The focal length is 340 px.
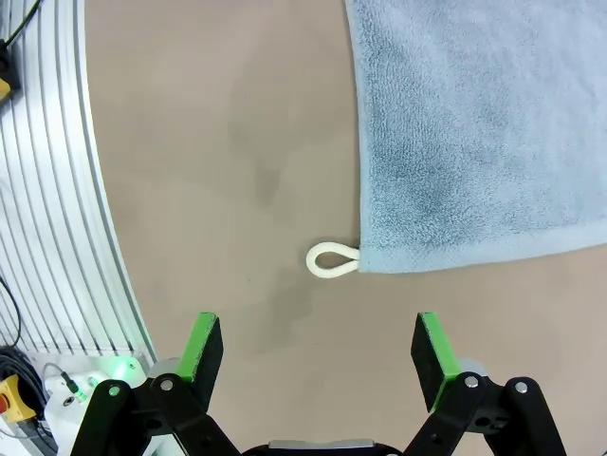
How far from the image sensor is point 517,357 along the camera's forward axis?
0.23 metres

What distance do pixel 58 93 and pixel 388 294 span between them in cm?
40.0

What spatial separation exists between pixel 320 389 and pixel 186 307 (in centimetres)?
11.4

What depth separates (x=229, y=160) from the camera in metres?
0.18

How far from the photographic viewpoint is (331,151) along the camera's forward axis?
0.18m

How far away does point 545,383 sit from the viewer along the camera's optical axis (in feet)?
0.80

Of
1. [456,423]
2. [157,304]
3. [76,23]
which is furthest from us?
[76,23]

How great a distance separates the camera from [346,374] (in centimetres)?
23.2

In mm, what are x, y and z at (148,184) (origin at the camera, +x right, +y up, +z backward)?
(-93, 31, -188)

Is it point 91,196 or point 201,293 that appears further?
point 91,196

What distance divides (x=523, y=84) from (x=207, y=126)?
0.623 ft

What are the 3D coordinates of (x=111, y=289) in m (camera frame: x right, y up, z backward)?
(-0.237, -0.064, -0.370)

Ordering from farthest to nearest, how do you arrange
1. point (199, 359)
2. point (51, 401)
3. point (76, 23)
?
point (51, 401)
point (76, 23)
point (199, 359)

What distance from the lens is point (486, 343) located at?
225mm

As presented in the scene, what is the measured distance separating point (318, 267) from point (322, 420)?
13.8 centimetres

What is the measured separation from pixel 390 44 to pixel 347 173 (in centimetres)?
7.7

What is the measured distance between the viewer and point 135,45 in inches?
6.30

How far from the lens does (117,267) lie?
36.1cm

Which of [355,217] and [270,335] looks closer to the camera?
[355,217]

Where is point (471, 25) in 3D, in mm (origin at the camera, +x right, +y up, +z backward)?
(96, 122, -155)

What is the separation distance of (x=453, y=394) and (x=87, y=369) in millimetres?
490

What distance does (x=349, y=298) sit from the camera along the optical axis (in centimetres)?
21.1
